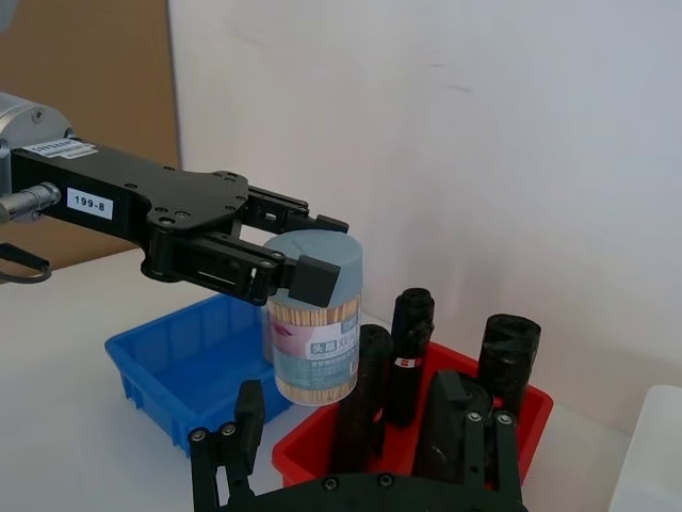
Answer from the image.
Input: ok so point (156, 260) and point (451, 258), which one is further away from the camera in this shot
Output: Point (451, 258).
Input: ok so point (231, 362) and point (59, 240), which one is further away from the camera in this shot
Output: Point (59, 240).
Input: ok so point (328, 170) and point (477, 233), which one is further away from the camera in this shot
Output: Point (328, 170).
